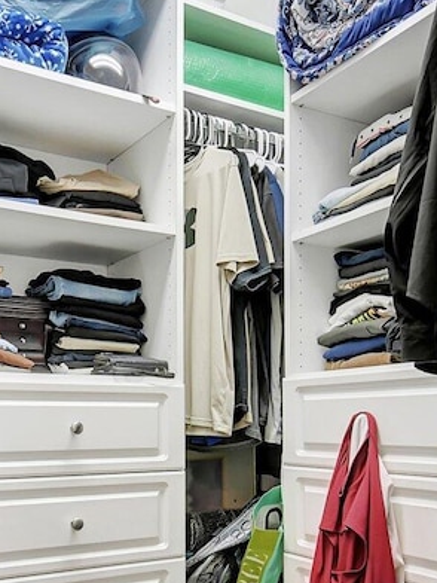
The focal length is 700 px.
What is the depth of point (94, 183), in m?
1.996
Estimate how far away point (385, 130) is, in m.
1.827
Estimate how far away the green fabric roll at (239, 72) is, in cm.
230.5
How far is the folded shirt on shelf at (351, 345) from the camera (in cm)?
182.0
